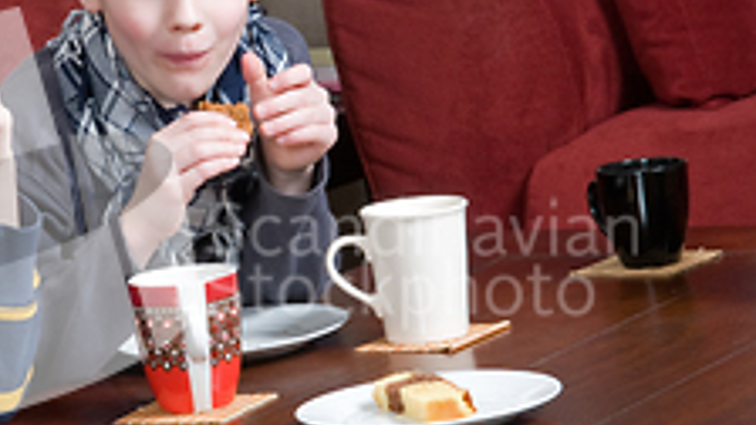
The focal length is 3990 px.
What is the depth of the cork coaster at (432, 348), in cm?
277.4
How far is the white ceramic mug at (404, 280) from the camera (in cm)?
275.7
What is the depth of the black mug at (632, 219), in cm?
293.6
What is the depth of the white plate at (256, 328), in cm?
284.4
